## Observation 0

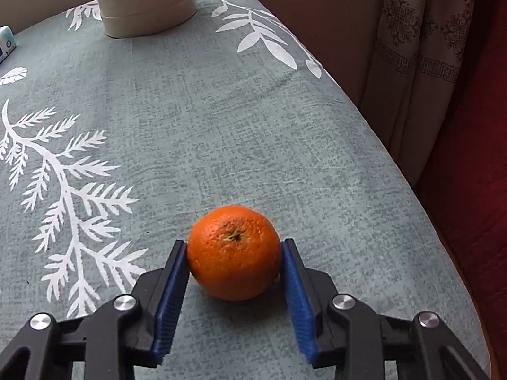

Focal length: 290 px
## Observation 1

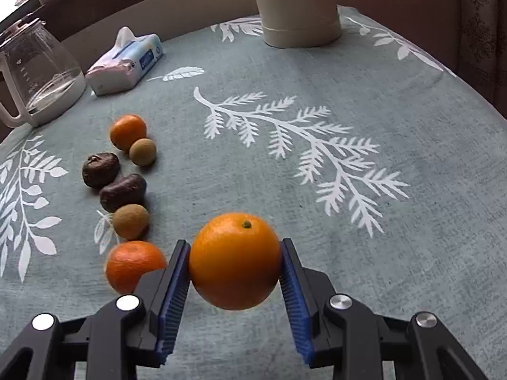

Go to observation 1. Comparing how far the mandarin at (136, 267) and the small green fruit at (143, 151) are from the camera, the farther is the small green fruit.
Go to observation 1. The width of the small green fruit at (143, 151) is 28 millimeters.
